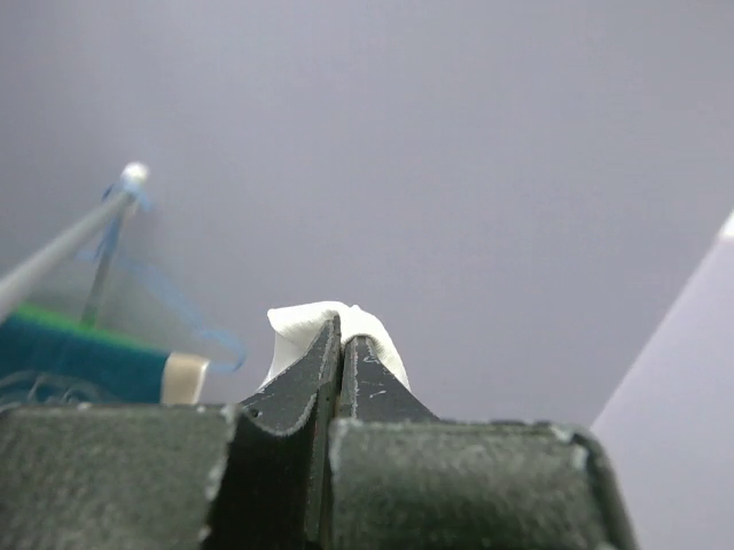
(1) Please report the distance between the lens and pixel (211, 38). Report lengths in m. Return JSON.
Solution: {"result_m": 0.551}
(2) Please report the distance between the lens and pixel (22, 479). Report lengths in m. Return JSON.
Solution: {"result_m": 0.031}
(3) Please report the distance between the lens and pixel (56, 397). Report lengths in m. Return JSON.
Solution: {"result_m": 0.591}
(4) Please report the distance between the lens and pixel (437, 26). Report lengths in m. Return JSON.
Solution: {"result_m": 0.580}
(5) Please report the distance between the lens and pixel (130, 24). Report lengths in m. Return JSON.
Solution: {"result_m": 0.529}
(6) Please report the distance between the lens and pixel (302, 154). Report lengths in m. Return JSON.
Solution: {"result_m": 0.629}
